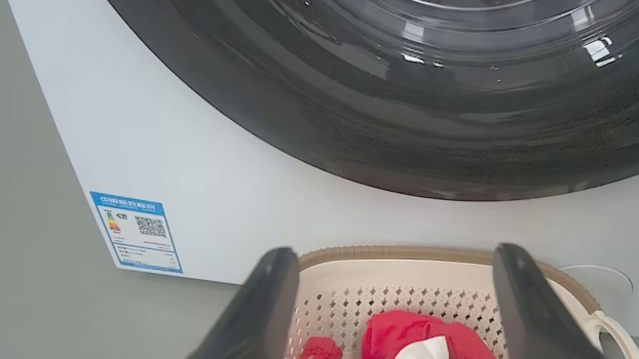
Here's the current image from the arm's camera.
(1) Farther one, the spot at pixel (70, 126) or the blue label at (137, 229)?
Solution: The blue label at (137, 229) is the more distant one.
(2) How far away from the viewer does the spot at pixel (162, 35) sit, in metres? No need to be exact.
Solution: I'd say 0.31 metres.
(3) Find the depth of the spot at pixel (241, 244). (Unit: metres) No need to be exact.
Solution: It's roughly 0.50 metres from the lens.
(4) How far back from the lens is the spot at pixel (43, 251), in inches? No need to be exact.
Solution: It's about 22 inches away.
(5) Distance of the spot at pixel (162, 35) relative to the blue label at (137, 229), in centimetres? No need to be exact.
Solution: About 25 centimetres, straight-line.
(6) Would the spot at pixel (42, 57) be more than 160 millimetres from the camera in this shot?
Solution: Yes
